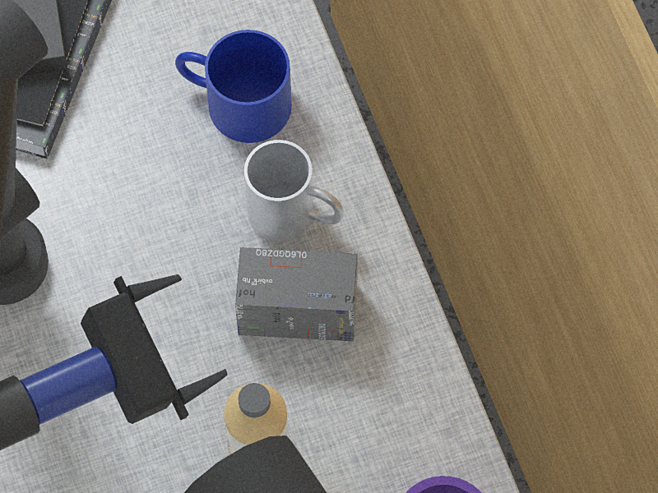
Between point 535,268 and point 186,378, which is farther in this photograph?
point 535,268

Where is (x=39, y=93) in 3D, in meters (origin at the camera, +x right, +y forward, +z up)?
(-0.294, 2.954, 0.156)

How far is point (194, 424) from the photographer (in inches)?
111.88

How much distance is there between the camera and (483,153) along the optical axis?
3.14 meters

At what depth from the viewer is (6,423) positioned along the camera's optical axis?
2.40 meters

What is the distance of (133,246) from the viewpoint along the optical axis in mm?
2922

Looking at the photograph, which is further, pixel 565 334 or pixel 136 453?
pixel 565 334

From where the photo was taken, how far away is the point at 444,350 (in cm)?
287.2

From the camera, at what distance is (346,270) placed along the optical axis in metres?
2.83

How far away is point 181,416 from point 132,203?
21.01 inches

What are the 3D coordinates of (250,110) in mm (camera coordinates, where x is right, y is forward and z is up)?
(-79, 2904, 136)

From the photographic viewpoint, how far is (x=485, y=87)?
3.02 meters

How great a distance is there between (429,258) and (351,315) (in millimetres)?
852

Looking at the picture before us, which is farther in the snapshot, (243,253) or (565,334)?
(565,334)

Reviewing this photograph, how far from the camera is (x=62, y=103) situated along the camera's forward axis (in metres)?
2.96

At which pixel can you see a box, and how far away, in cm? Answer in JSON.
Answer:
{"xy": [296, 294], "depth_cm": 281.6}

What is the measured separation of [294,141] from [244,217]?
0.324 ft

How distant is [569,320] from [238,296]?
381 mm
